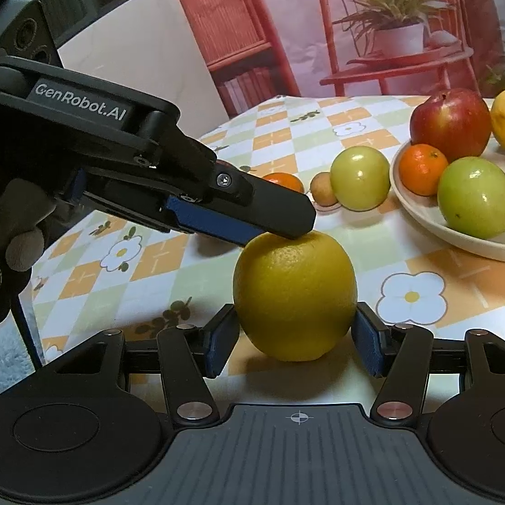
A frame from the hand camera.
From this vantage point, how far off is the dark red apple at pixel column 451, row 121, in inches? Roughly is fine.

Roughly 8 inches from the viewpoint.

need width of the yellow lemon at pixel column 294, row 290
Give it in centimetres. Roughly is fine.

Around 5 centimetres, I'd say.

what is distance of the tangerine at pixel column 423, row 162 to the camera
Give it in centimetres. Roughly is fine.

Close to 21 centimetres.

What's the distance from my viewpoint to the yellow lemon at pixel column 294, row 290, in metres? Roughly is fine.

Around 0.12 metres.

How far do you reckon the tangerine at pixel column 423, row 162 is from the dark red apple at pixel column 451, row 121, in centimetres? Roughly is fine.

Around 4 centimetres.

